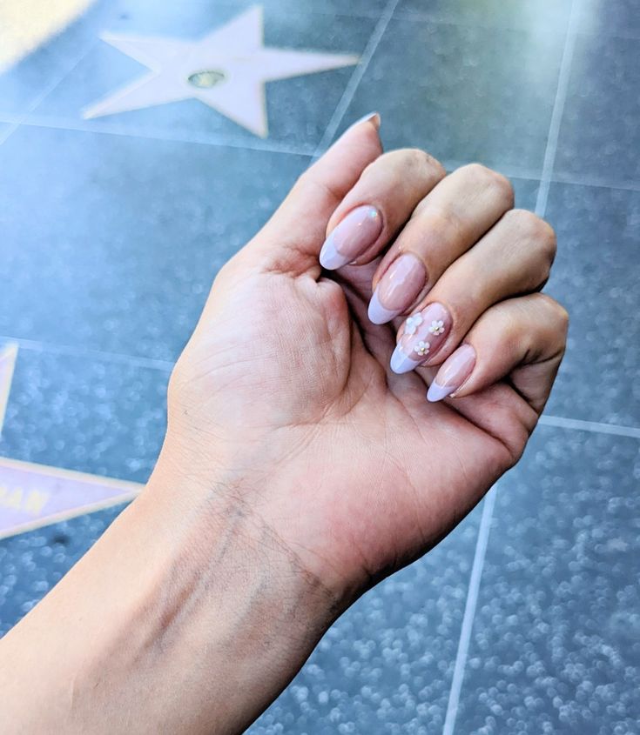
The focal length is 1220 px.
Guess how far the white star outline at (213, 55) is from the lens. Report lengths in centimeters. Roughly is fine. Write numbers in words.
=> three hundred forty centimetres
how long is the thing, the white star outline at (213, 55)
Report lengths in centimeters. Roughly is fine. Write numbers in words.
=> seventy-seven centimetres
